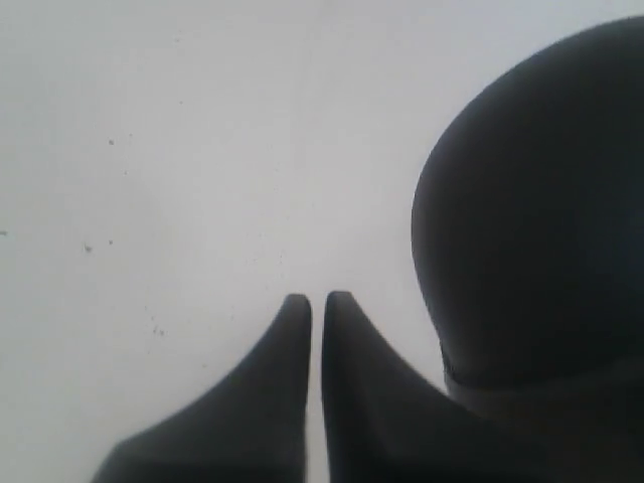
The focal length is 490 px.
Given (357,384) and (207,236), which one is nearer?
(357,384)

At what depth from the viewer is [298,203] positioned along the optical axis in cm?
70.7

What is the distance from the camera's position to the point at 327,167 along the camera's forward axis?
2.321 feet

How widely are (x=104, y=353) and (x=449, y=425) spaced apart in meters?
0.69

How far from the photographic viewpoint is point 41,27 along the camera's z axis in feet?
1.93

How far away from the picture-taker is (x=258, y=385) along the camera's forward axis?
7.5cm

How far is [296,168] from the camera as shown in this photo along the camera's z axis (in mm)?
699

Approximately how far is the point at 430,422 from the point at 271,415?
0.81 inches

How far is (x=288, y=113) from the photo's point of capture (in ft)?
2.26

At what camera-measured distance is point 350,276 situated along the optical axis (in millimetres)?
737

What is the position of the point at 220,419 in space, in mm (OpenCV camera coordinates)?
(-13, 25, 64)

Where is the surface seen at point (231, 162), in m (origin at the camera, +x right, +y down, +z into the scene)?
(-0.121, -0.079, 0.682)

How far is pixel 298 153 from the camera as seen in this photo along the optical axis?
2.283 feet

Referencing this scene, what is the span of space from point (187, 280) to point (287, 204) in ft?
0.57

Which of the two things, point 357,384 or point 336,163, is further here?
point 336,163

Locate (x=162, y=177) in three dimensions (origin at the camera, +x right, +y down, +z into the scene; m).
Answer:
(-0.211, -0.057, 0.666)

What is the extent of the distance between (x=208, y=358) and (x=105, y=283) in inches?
6.94

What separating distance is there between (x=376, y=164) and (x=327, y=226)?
0.12 m

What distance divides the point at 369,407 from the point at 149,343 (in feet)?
2.21

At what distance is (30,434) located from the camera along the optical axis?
64.7 cm

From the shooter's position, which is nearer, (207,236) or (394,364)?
(394,364)
